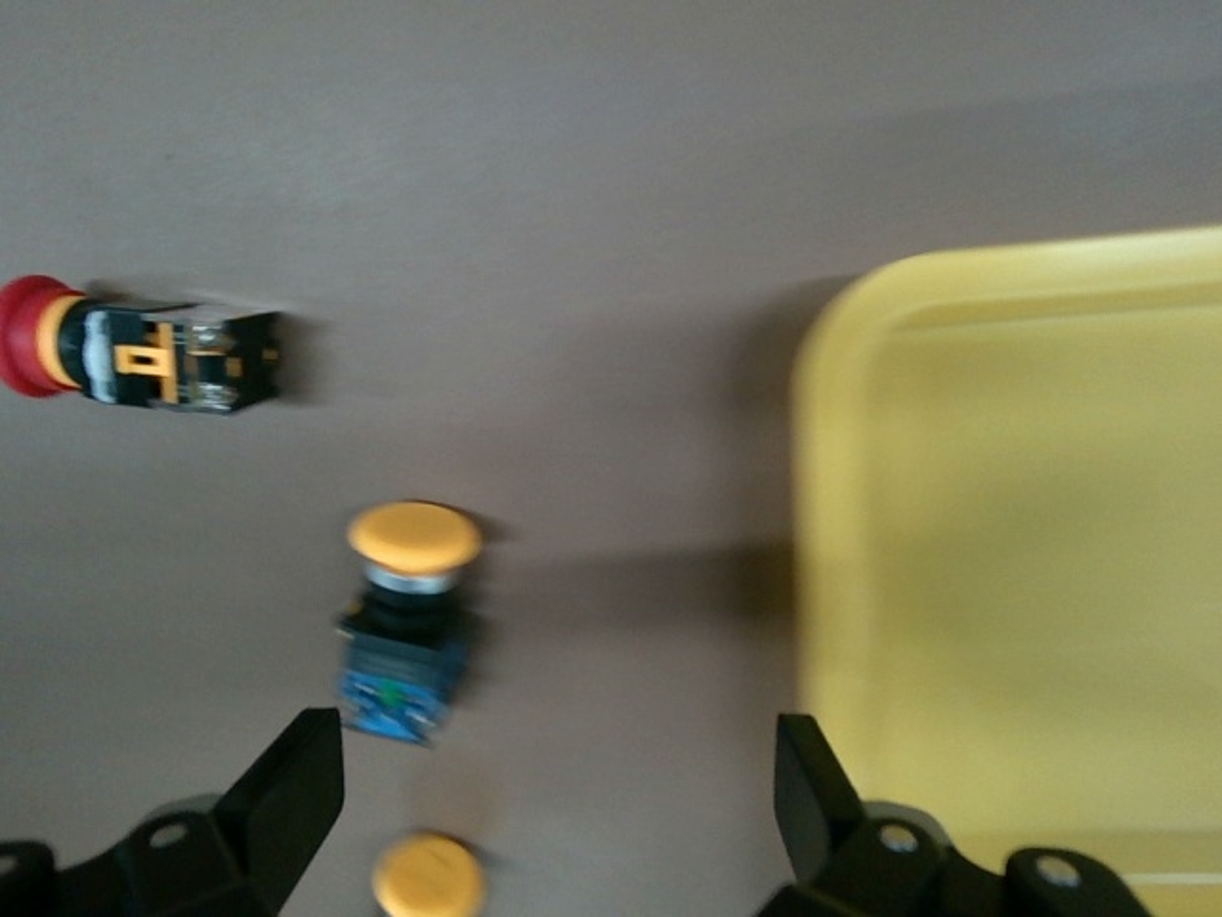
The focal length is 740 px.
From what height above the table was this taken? approximately 24.1 cm
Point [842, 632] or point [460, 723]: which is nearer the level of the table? point [460, 723]
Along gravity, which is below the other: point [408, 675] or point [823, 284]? point [823, 284]
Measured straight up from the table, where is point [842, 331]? approximately 3.1 cm
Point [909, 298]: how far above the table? approximately 2.9 cm
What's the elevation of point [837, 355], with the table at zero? approximately 3.1 cm
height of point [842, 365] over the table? approximately 3.1 cm
